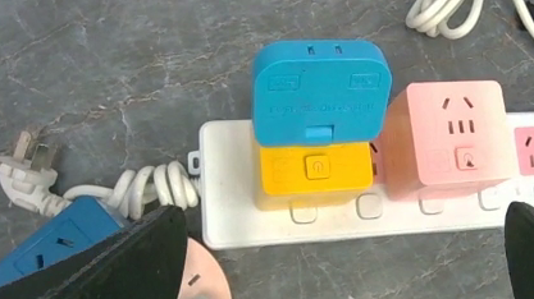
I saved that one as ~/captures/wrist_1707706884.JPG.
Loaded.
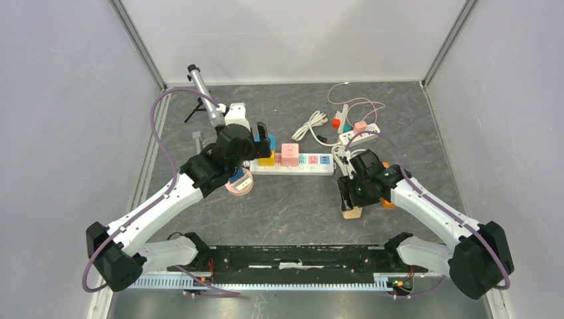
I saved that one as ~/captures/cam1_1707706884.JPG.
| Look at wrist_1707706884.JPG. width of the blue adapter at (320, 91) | 6.4 cm |
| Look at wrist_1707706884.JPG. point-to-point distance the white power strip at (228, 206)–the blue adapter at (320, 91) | 11.4 cm |
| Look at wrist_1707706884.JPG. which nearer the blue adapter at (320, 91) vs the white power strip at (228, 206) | the blue adapter |
